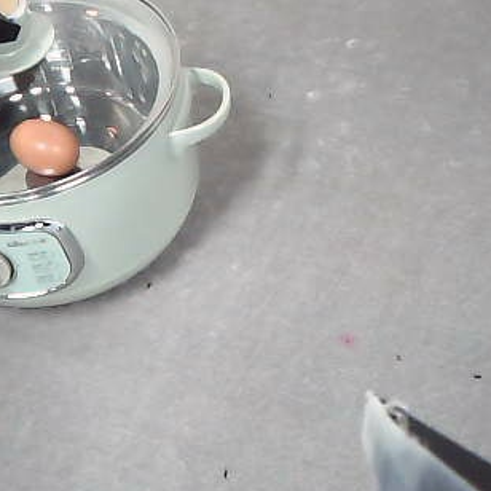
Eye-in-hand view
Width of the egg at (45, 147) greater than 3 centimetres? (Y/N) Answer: Y
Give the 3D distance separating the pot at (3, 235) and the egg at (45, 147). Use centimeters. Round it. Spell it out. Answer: Nine centimetres
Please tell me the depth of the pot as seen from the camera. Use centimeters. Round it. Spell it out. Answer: Forty-six centimetres
